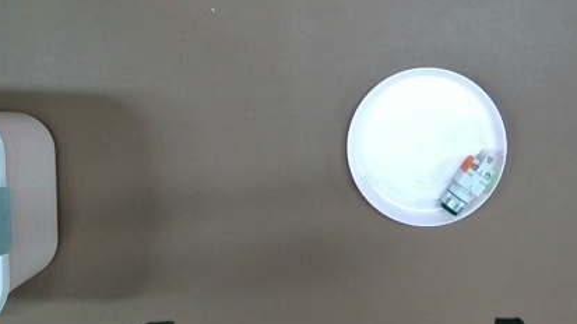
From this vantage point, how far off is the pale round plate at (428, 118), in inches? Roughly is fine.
Close to 25 inches.
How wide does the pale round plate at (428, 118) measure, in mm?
183 millimetres wide.
